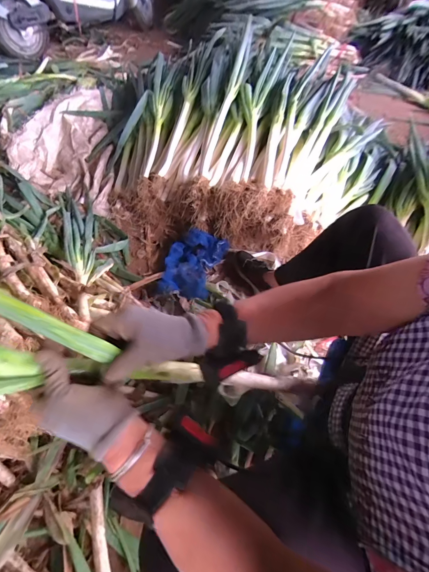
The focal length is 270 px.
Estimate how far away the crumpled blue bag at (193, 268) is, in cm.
91.7
